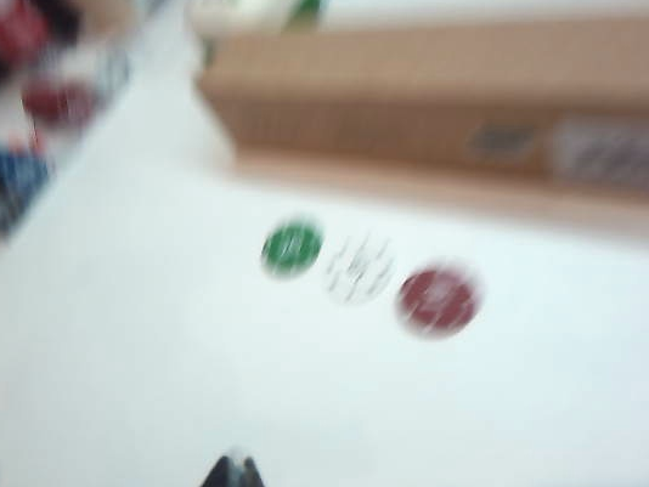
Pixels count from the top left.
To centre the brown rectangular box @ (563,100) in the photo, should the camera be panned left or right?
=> Right
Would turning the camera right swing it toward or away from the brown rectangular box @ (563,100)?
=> Toward
